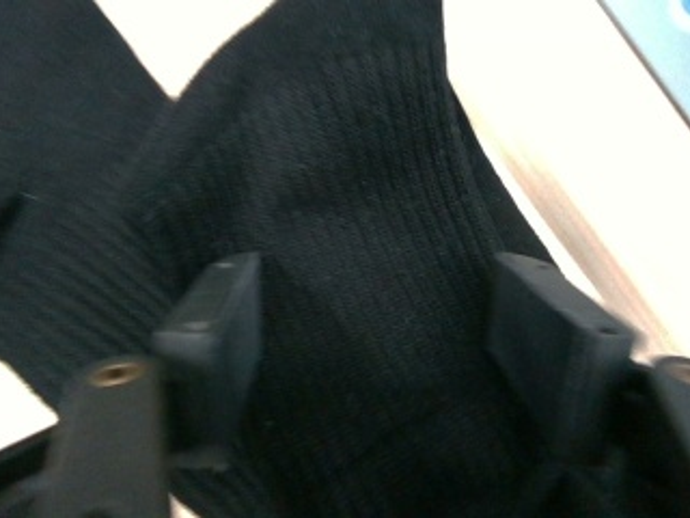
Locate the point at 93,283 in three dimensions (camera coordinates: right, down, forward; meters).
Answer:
(-0.051, 0.005, 0.094)

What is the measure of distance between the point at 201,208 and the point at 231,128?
0.058 ft

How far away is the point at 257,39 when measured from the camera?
95 mm

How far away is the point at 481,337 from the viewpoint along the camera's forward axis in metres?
0.099

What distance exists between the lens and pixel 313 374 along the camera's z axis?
97mm

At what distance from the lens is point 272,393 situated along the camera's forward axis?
3.82 inches

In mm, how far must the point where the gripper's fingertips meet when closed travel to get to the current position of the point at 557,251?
50

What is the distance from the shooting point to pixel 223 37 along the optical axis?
0.099 meters

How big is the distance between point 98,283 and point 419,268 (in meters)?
0.066

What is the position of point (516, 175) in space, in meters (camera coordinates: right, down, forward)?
(0.044, -0.021, 0.120)

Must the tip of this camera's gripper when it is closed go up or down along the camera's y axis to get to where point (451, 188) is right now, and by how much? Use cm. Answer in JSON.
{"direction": "up", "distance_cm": 2.1}

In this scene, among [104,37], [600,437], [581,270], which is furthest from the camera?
[581,270]

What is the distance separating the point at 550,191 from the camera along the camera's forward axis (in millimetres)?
120

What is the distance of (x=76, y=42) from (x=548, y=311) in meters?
0.103

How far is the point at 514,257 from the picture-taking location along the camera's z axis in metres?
0.094

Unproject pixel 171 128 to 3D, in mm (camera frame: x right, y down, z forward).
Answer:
(-35, -26, 94)

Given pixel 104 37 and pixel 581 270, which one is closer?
pixel 104 37

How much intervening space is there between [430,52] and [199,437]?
8.3 cm

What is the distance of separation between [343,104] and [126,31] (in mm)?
48

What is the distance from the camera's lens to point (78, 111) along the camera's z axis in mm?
95

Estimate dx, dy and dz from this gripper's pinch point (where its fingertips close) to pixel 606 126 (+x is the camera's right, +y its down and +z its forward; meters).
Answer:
(0.061, -0.040, 0.008)

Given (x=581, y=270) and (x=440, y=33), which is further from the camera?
(x=581, y=270)

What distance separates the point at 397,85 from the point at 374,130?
1.0 cm

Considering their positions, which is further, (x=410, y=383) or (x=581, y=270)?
(x=581, y=270)

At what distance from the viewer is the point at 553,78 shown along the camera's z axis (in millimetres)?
119

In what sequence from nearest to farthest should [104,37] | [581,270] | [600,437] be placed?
[600,437], [104,37], [581,270]

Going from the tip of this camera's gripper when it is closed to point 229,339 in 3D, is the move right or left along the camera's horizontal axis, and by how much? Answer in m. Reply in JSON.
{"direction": "left", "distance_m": 0.024}
